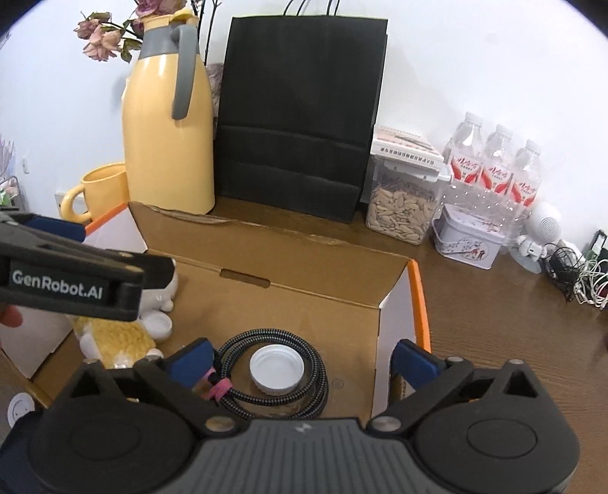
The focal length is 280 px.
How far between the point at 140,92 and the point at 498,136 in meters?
0.555

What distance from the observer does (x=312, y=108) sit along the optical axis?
0.362 m

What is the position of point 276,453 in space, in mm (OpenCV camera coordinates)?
(-6, 35, 47)

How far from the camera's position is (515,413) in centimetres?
4.9

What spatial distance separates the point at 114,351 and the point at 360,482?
18.7cm

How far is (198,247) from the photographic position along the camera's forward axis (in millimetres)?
299

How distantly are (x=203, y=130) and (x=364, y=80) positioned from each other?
0.231m

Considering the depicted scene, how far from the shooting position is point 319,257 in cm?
27.0

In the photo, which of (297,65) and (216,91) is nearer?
(297,65)

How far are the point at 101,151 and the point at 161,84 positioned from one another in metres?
0.606

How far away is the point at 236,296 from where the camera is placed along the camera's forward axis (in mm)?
284

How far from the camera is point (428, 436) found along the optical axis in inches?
1.94

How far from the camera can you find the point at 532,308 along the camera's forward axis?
1.077ft

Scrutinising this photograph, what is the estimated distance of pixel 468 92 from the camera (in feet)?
1.151

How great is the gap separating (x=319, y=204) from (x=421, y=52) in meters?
0.334

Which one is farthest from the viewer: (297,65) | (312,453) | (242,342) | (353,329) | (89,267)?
(297,65)

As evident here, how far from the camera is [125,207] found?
0.281 m

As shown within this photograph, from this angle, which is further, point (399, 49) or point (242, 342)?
point (399, 49)

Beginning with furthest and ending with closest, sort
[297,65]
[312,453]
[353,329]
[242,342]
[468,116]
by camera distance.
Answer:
[468,116] → [297,65] → [353,329] → [242,342] → [312,453]

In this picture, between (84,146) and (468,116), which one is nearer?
(468,116)

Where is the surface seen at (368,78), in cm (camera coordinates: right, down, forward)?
(8.6, -26.4, 30.6)

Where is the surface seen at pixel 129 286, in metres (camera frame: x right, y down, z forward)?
(-0.072, 0.005, 0.100)

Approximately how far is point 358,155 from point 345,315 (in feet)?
0.780
